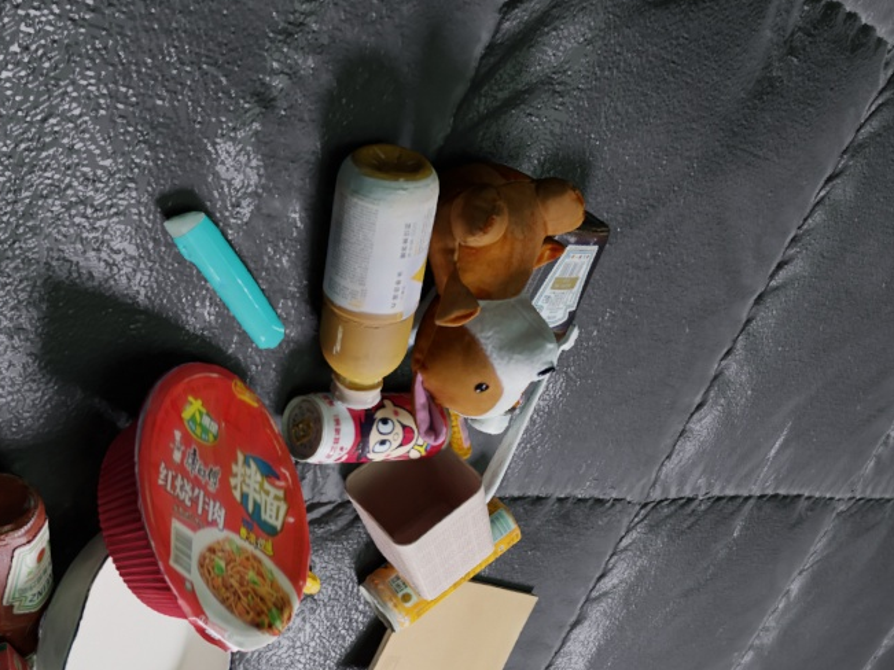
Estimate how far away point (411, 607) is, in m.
1.100
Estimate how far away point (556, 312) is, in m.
0.999
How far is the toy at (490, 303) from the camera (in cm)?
90.5
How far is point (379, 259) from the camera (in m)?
0.838
